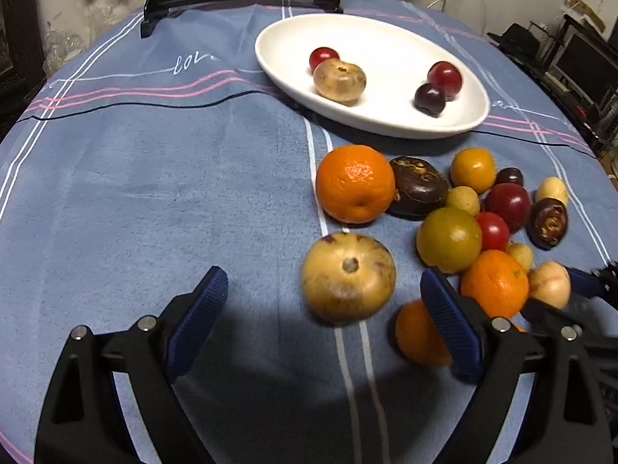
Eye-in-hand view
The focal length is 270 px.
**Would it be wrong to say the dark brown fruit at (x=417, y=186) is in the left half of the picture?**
Yes.

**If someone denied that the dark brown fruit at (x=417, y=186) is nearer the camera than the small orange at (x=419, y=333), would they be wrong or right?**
Right.

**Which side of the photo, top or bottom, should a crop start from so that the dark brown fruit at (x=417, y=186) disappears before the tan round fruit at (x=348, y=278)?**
Top.

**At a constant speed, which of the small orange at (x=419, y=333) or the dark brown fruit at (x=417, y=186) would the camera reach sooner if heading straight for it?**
The small orange.

